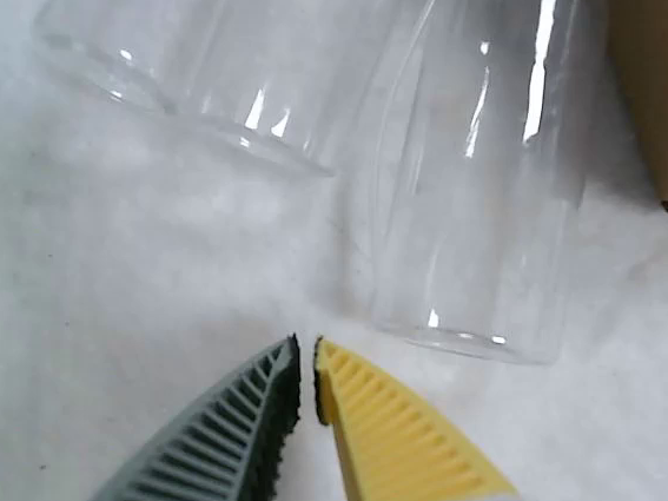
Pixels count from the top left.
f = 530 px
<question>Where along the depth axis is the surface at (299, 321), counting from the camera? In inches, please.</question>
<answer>It's about 6.6 in away.</answer>
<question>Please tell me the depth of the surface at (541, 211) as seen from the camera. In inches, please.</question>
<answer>Approximately 6.5 in.</answer>
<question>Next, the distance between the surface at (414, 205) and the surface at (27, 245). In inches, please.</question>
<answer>They're about 5.2 in apart.</answer>
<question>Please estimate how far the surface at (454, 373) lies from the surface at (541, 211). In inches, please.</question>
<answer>Looks like 2.2 in.</answer>
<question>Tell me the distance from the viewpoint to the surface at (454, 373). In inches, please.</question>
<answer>Roughly 6.3 in.</answer>
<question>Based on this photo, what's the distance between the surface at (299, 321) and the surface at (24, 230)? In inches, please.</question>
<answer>Roughly 4.0 in in a straight line.</answer>
